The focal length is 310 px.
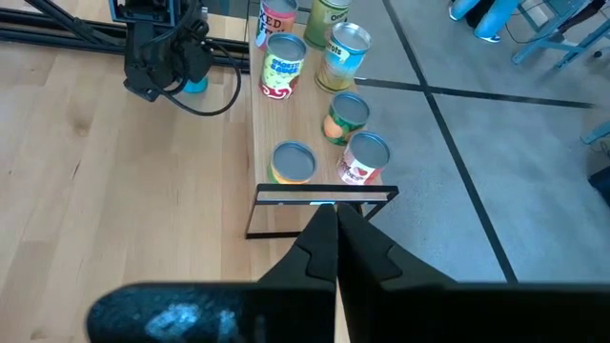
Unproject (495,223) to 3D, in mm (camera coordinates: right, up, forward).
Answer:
(1156, -323, 1812)

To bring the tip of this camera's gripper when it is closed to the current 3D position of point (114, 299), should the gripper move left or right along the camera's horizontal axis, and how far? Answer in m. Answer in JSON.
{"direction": "left", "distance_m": 0.031}

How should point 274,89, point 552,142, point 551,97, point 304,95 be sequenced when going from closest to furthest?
point 274,89
point 304,95
point 552,142
point 551,97

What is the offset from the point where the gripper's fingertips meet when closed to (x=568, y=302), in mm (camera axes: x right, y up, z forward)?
(19, 4, -75)

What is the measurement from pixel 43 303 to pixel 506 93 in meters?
3.142

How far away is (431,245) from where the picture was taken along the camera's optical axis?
1.620 meters

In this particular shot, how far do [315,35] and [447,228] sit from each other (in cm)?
149.1

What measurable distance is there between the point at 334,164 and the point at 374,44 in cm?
233.0

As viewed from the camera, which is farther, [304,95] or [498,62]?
[498,62]

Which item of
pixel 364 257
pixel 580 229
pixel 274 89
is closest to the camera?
pixel 364 257

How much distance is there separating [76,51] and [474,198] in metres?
2.018

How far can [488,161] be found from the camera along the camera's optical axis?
208.3 centimetres

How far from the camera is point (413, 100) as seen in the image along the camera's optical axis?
7.304ft

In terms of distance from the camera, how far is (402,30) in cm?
272.3

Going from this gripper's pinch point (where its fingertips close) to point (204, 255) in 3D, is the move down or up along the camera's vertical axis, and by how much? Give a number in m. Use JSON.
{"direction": "down", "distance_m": 0.122}

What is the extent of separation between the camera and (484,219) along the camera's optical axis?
180.9 cm

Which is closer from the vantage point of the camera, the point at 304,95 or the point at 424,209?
the point at 304,95

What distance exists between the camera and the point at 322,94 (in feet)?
1.785

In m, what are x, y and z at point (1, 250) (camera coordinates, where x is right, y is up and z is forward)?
(-0.427, -0.115, 0.430)

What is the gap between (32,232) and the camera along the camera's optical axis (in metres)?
0.450

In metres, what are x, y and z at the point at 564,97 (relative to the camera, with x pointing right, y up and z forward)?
(2.436, 0.665, 2.794)

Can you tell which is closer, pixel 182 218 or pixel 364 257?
pixel 364 257

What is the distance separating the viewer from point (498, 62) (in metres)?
2.833

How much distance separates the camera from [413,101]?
2220 mm

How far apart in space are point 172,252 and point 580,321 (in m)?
0.524

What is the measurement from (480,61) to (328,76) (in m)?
2.873

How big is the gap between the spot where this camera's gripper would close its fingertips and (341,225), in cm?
2.2
